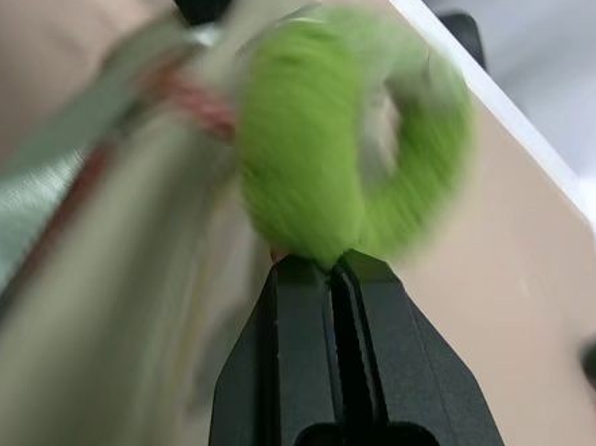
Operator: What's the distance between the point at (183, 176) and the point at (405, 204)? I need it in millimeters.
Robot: 48 millimeters
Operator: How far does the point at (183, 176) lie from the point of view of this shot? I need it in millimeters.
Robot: 114 millimeters
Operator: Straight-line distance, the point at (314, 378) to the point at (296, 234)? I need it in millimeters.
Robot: 30 millimeters
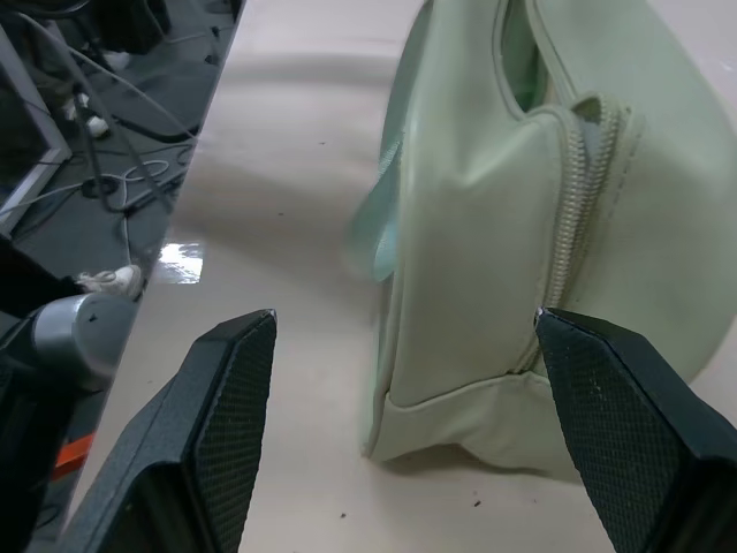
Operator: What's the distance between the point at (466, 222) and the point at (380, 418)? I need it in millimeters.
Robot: 78 millimeters
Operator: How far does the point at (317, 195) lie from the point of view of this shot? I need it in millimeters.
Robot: 326 millimeters
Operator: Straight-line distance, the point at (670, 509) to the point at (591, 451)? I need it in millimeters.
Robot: 17 millimeters
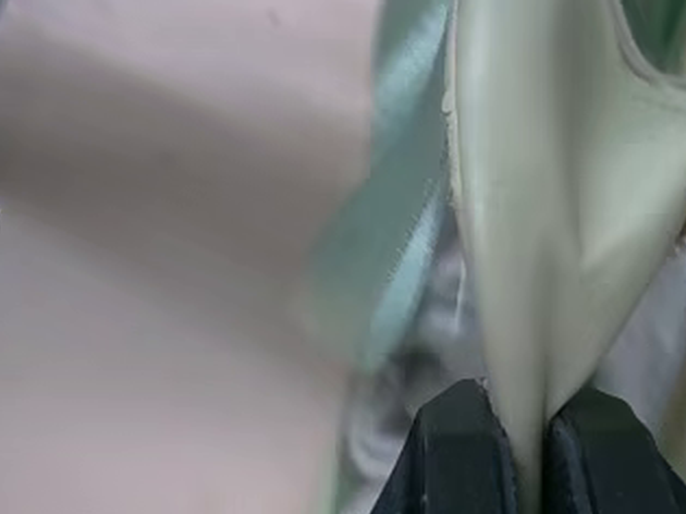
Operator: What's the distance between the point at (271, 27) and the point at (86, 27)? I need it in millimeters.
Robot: 73 millimeters
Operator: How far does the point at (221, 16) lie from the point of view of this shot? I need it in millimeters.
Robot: 364 millimeters
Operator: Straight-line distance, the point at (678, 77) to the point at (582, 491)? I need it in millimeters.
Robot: 49 millimeters
